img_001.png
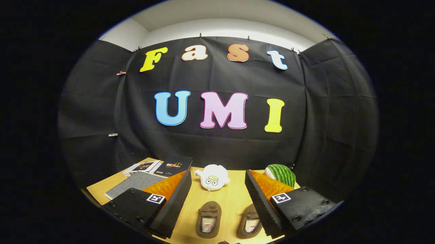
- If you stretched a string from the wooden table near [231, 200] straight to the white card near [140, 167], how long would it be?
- The direct distance between the wooden table near [231, 200] and the white card near [140, 167] works out to 22.0 inches.
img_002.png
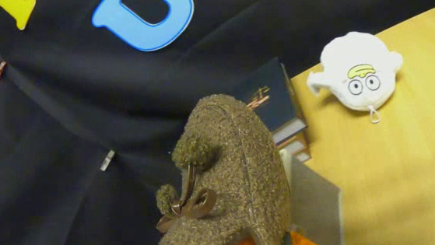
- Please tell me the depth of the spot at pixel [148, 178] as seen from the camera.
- Relative to the camera, the spot at pixel [148, 178] sits at a depth of 45.1 inches.
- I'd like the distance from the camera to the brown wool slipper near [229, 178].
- The camera is separated from the brown wool slipper near [229, 178] by 5.6 inches.
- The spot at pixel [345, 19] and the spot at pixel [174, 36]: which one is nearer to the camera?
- Looking at the spot at pixel [345, 19] and the spot at pixel [174, 36], what sits nearer the lens is the spot at pixel [345, 19].
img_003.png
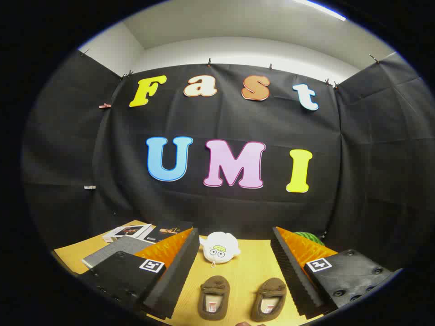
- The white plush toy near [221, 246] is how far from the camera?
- Relative to the camera, the white plush toy near [221, 246] sits at a depth of 19.3 inches.
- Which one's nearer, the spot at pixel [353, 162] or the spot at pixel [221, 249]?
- Weighing the spot at pixel [353, 162] against the spot at pixel [221, 249] for camera distance, the nearer is the spot at pixel [221, 249].
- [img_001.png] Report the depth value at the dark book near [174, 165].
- In camera coordinates, the dark book near [174, 165] has a depth of 21.8 inches.
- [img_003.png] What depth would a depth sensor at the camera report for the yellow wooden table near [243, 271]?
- From the look of it, the yellow wooden table near [243, 271] is 16.0 inches from the camera.
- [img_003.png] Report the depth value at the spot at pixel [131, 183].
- The camera is separated from the spot at pixel [131, 183] by 35.6 inches.
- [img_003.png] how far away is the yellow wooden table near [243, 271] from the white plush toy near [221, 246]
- Straight-line distance, the white plush toy near [221, 246] to the yellow wooden table near [243, 271]: 5.9 inches.
